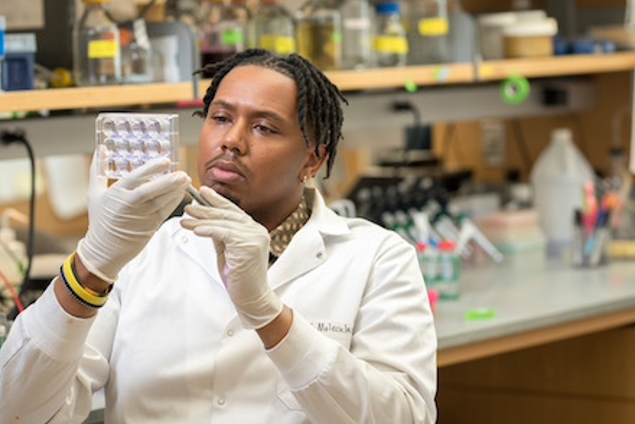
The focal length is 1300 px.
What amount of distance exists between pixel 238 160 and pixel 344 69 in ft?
3.88

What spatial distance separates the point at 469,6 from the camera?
410 centimetres

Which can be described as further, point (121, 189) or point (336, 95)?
point (336, 95)

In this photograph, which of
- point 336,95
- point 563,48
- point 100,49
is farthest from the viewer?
point 563,48

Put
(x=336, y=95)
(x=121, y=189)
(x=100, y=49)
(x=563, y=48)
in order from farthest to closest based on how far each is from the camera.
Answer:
(x=563, y=48), (x=100, y=49), (x=336, y=95), (x=121, y=189)

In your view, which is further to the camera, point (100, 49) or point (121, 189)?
point (100, 49)

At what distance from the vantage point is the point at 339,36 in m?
3.05

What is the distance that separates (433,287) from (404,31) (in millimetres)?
657

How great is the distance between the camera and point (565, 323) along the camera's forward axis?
290 centimetres

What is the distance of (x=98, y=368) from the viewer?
197 centimetres

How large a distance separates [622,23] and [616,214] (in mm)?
710

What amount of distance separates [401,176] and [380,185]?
0.45 feet

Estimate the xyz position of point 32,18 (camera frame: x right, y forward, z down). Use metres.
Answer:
(-0.68, 3.08, -0.46)

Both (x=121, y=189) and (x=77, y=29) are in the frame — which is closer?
(x=121, y=189)

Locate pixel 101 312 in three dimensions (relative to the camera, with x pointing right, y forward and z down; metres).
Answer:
(-0.33, 2.01, 0.16)

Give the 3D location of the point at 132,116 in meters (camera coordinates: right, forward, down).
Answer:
(-0.26, 1.81, -0.13)

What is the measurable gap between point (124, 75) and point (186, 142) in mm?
237

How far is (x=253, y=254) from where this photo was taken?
1720mm

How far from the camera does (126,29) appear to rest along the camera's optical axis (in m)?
2.71

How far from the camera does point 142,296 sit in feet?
6.57

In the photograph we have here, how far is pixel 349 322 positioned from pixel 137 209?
1.29 ft

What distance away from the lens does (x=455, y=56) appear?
10.9 ft

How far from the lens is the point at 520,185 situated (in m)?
3.84
